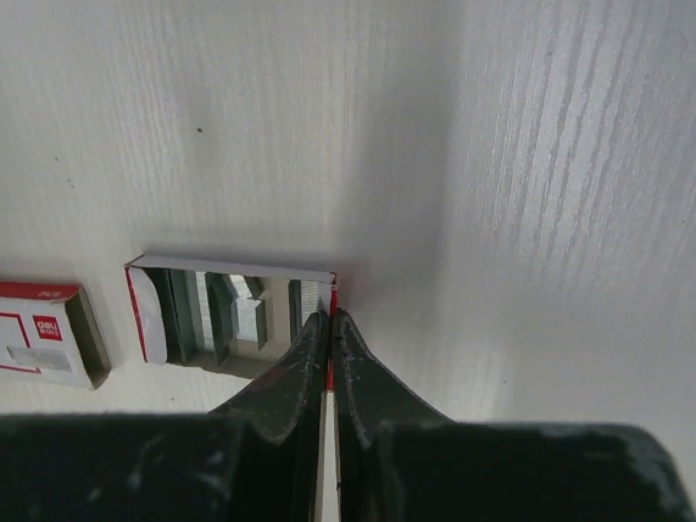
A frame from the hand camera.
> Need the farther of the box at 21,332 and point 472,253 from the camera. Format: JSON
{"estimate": "box at 21,332"}
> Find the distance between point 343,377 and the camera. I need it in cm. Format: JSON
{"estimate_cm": 9.4}
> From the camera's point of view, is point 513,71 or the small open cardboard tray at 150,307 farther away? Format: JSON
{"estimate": "small open cardboard tray at 150,307"}
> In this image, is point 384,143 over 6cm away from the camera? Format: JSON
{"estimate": true}
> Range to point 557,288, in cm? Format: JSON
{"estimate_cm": 13.6}
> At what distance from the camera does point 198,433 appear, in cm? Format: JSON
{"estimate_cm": 3.3}
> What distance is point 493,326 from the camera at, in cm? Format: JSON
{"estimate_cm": 14.6}
